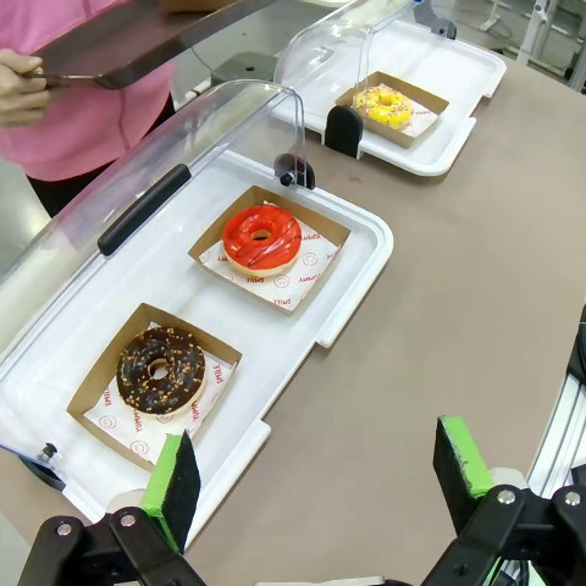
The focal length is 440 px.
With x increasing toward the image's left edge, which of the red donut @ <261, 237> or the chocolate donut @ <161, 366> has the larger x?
the chocolate donut

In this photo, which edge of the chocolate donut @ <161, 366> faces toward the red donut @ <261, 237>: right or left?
right

